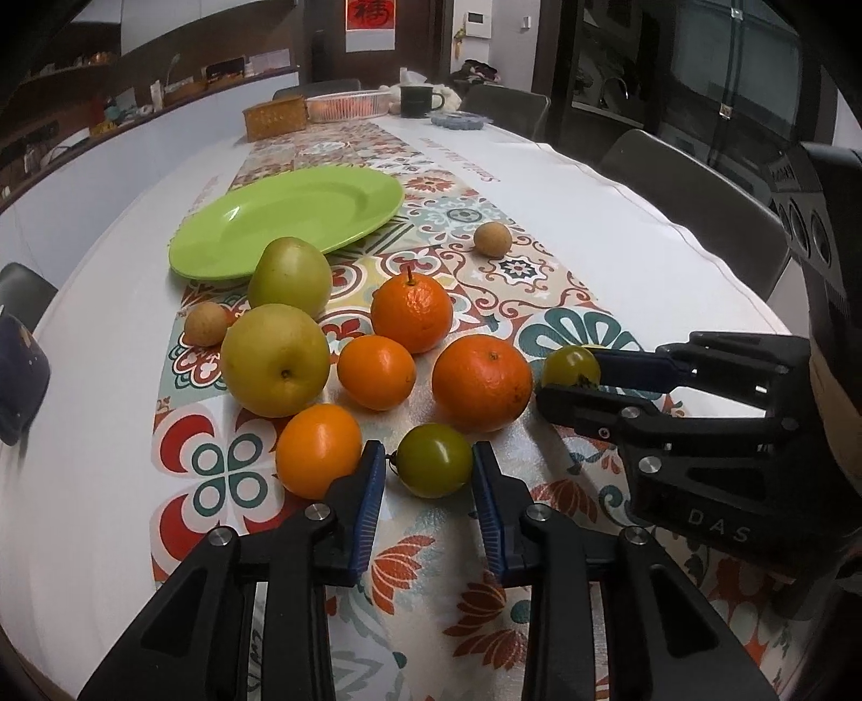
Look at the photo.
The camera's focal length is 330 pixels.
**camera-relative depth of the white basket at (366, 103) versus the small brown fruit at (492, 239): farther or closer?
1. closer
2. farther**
2. farther

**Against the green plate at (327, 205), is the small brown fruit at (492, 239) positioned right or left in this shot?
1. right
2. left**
1. right

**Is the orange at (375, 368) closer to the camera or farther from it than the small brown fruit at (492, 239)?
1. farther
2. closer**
2. closer

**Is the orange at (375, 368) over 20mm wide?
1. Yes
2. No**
1. Yes

